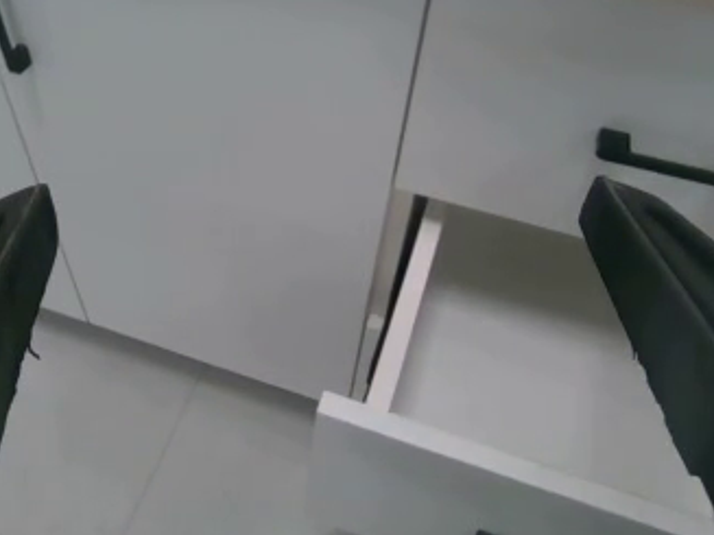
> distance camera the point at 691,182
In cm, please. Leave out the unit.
51.0
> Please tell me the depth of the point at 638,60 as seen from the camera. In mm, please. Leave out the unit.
445
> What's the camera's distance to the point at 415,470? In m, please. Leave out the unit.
0.508
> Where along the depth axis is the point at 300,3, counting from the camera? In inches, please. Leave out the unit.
18.5
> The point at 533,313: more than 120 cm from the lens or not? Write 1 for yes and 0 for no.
0
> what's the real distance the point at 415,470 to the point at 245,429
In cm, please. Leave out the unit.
53.0
